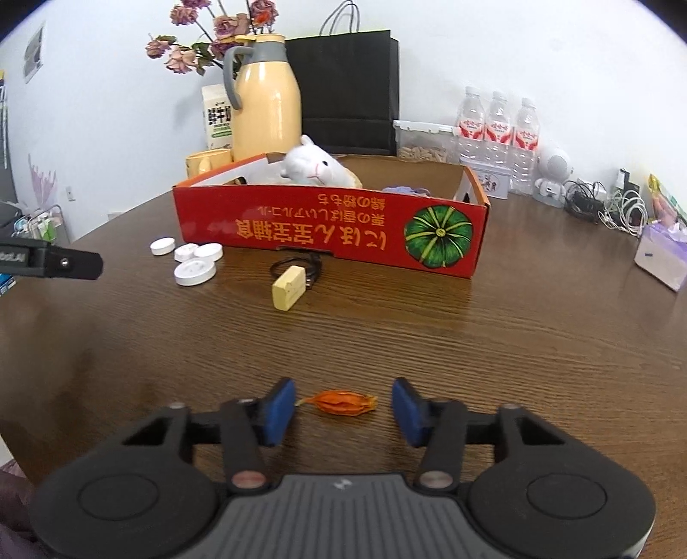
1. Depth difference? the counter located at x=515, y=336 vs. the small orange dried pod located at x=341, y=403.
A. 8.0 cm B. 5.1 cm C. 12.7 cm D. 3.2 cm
B
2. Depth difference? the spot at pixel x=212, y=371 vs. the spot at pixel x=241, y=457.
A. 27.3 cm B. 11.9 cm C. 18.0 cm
B
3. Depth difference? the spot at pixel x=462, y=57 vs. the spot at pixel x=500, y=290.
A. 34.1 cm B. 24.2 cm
B
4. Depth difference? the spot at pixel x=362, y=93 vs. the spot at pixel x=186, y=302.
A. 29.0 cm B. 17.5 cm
A
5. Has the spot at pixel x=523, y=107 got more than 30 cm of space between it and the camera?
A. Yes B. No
A
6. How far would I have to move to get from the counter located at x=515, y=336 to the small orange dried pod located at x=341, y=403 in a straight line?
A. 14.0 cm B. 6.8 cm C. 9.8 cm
A
